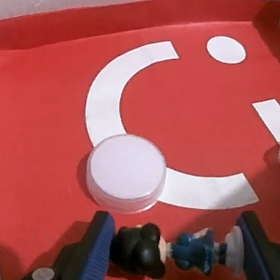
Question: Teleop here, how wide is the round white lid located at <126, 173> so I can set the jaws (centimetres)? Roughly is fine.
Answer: 4 cm

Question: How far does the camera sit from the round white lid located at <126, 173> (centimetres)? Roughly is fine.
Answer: 14 cm

